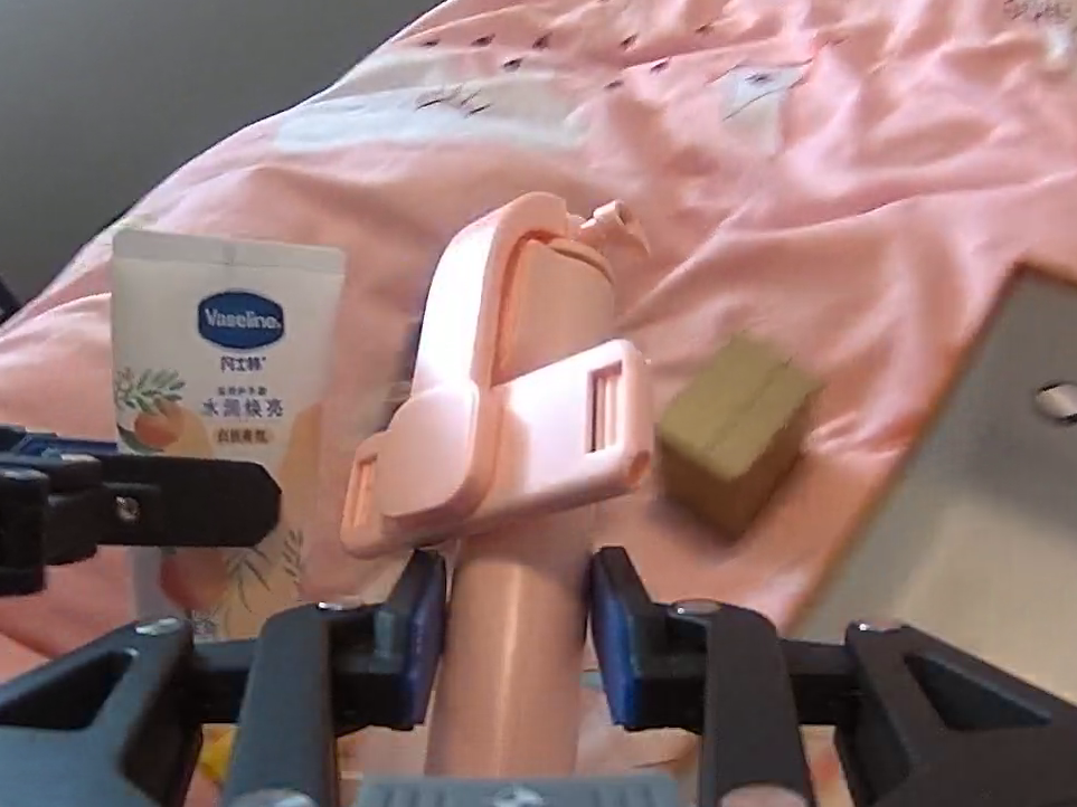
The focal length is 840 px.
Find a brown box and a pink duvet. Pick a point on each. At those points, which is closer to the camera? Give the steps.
Brown box: at (730, 437), depth: about 31.5 cm
Pink duvet: at (941, 38), depth: about 51.6 cm
Compare the depths: 31.5 < 51.6
Answer: brown box
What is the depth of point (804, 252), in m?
0.390
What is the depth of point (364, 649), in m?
0.095
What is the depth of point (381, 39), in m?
1.650
